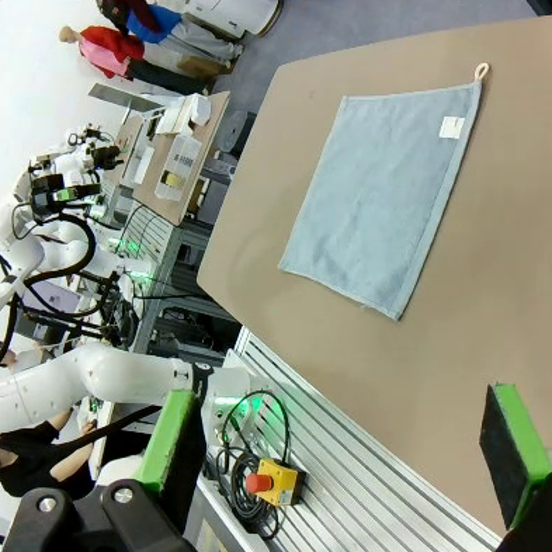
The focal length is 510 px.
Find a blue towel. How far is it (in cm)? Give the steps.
Location: (370, 217)
Edge pixels: (340, 292), (417, 93)
Size in pixels = √((417 - 340)² + (292 - 93)²) = 213 px
Physical size ≈ 33.4 cm
Distance from the camera = focal length × physical size / size in pixels = 510 × 33.4 / 213 = 80.0 cm
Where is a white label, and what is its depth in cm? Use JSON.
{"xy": [451, 131], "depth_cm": 67.2}
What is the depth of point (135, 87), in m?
5.012
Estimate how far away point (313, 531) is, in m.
0.854
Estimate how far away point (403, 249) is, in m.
0.685
